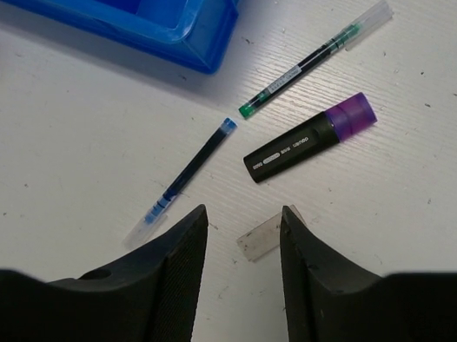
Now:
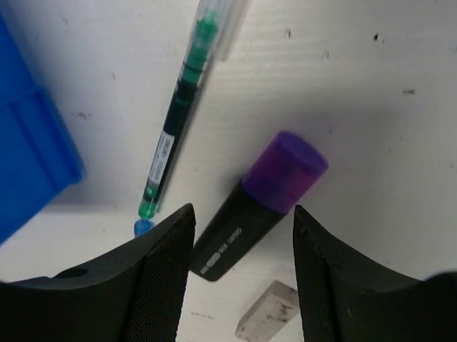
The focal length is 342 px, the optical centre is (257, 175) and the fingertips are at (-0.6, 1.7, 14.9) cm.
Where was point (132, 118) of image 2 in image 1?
[278, 54]
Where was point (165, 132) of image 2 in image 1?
[298, 66]
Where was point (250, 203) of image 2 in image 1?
[325, 123]
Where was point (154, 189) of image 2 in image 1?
[265, 96]
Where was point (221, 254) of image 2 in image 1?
[281, 155]
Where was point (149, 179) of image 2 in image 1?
[267, 88]
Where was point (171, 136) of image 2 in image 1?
[300, 70]
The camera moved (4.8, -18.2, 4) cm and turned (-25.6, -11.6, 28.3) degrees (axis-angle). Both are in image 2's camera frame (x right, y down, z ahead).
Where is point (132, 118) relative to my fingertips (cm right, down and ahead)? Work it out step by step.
In image 1: (278, 54)
Lens distortion: small
Corrected for the turn = (278, 54) rotated by (25.6, 11.6, -28.3) degrees = (237, -179)
Parallax in y = -179 - 118 = -297 px
Pixels from centre = -179 - 175 = -354 px
Depth = (focal length * move down - pixels from centre * move ahead) / parallax = (342 * (-18.2) - (-354) * 4) / (-297) = (-6224.4 - (-1416)) / (-297) = -4808.4 / (-297) = 16.2 cm
Right of the camera = (x - centre x) * depth / focal length = (132 - 257) * 16.2 / 342 = -5.9 cm
Down from the camera = (y - centre y) * depth / focal length = (118 - 175) * 16.2 / 342 = -2.7 cm
Offset = (right, down, depth) - fingertips = (-5.9, -2.7, 16.2) - (-0.6, 1.7, 14.9) = (-5.3, -4.4, 1.3) cm
Between the fingers? no
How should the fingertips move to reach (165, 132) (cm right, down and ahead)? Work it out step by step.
In image 1: (298, 66)
Lens distortion: small
Corrected for the turn = (298, 66) rotated by (25.6, 11.6, -28.3) degrees = (269, -179)
Parallax in y = -179 - 132 = -311 px
Pixels from centre = -179 - 175 = -354 px
Depth = (focal length * move down - pixels from centre * move ahead) / parallax = (342 * (-18.2) - (-354) * 4) / (-311) = (-6224.4 - (-1416)) / (-311) = -4808.4 / (-311) = 15.5 cm
Right of the camera = (x - centre x) * depth / focal length = (165 - 257) * 15.5 / 342 = -4.2 cm
Down from the camera = (y - centre y) * depth / focal length = (132 - 175) * 15.5 / 342 = -1.9 cm
Offset = (right, down, depth) - fingertips = (-4.2, -1.9, 15.5) - (-0.6, 1.7, 14.9) = (-3.6, -3.6, 0.6) cm
Between the fingers? no
